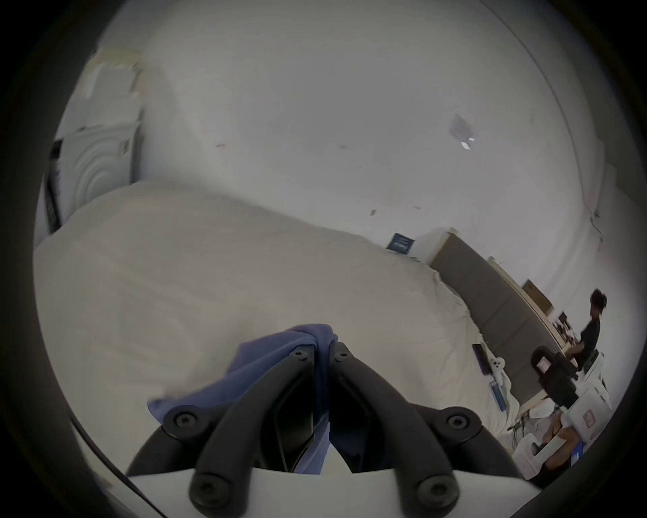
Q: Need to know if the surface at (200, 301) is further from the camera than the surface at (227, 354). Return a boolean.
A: True
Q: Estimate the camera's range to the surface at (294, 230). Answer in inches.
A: 34.9
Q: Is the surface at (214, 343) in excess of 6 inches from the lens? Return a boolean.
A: True
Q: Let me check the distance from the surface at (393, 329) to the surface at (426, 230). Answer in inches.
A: 36.3
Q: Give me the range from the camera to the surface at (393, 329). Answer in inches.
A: 22.6
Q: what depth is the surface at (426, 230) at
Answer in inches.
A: 48.0
